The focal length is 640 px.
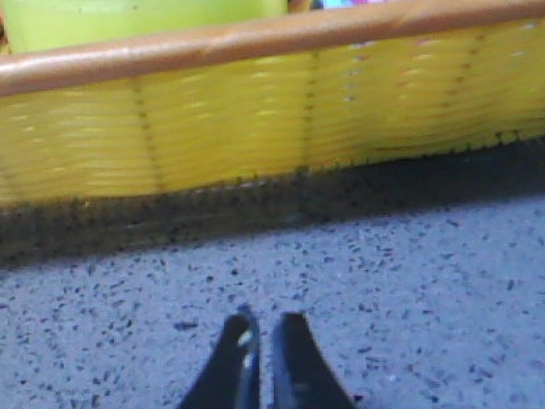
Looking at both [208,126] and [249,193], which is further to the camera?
[249,193]

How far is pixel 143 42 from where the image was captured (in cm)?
14.6

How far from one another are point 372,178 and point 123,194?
0.084m

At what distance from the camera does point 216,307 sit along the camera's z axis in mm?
181

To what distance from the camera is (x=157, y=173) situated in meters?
0.197

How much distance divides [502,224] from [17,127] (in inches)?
5.66

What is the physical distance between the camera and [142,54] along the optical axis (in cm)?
14.6

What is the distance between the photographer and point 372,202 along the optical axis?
21.2cm

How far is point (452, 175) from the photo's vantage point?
0.725 feet

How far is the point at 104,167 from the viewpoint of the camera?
0.618 ft

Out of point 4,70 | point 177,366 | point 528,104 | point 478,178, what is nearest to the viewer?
point 4,70

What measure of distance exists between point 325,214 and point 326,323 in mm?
44

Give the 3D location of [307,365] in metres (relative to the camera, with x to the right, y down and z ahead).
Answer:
(0.005, 0.023, 0.093)

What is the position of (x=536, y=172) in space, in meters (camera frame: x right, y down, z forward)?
(0.089, -0.011, 0.219)

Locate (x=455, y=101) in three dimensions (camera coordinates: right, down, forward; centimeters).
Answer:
(5.3, -3.0, 18.7)

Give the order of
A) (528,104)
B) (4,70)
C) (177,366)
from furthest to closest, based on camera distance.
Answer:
1. (528,104)
2. (177,366)
3. (4,70)

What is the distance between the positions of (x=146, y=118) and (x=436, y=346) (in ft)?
0.316

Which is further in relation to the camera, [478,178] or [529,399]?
[478,178]

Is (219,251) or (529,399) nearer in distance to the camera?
(529,399)

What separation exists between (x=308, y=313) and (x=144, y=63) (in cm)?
8.0

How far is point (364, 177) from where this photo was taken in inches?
8.77

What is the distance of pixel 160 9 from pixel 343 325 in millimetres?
119

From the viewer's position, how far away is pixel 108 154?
0.182 meters
